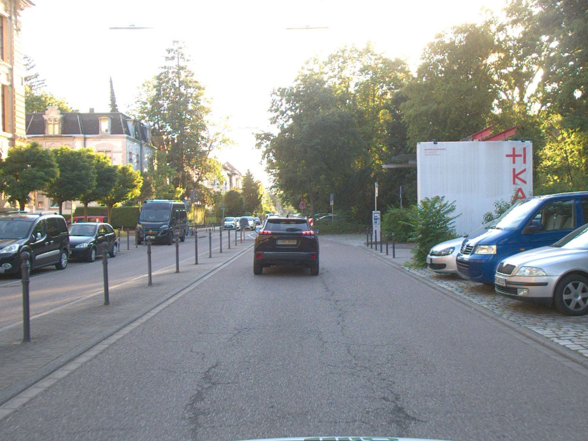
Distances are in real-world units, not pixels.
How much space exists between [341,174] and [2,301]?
130 feet

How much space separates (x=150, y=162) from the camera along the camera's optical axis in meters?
79.4

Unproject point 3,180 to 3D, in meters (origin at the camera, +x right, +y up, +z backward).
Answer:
(-15.79, 2.05, -32.97)

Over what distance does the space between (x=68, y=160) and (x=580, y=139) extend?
2992cm

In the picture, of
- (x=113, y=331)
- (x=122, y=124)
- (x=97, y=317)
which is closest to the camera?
(x=113, y=331)

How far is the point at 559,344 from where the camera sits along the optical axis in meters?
7.04

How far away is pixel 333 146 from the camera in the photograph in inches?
1954

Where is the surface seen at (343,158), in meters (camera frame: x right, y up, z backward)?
(4.52, 5.37, -53.75)

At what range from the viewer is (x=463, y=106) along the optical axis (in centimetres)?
3209

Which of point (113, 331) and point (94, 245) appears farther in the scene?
point (94, 245)

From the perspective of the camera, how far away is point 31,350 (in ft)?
22.6

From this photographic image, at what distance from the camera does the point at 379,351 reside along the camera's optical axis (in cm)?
683

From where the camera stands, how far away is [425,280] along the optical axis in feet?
48.2

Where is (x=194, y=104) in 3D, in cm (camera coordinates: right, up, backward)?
(-1326, 1474, -8008)

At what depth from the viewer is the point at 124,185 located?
159 ft

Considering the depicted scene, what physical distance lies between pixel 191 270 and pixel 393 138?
105 feet

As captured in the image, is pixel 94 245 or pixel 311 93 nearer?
pixel 94 245

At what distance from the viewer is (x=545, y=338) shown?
7.41 m

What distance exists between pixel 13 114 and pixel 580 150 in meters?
36.8

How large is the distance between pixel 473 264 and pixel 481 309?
2.02 meters

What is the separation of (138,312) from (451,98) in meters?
24.3

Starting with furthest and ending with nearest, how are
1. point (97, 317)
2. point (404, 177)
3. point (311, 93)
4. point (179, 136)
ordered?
1. point (179, 136)
2. point (311, 93)
3. point (404, 177)
4. point (97, 317)
